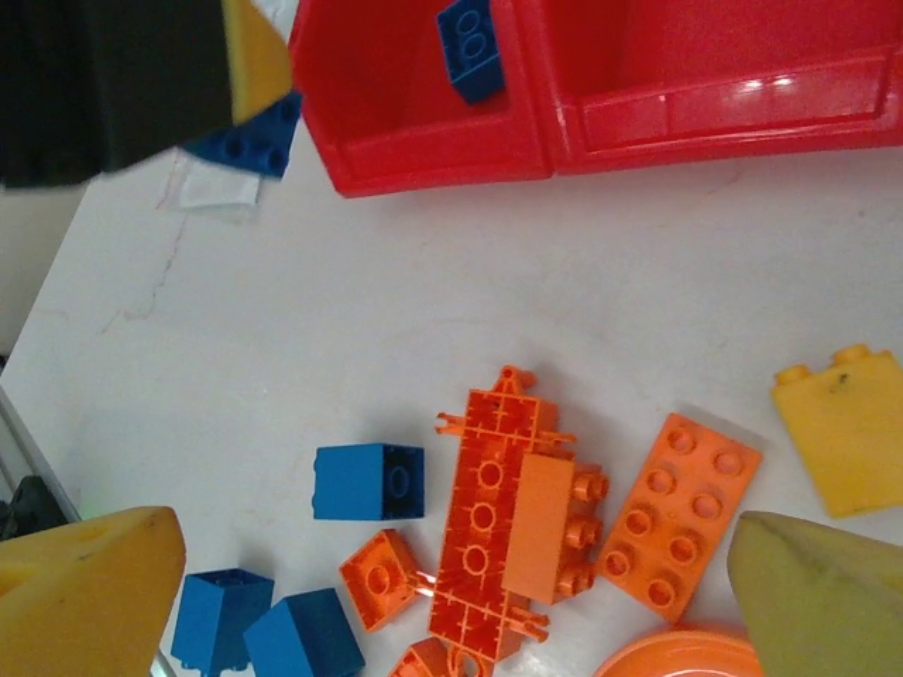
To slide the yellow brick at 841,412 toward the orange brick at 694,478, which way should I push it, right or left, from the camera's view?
Left.
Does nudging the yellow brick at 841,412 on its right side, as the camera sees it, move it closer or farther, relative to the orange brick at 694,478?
Closer.
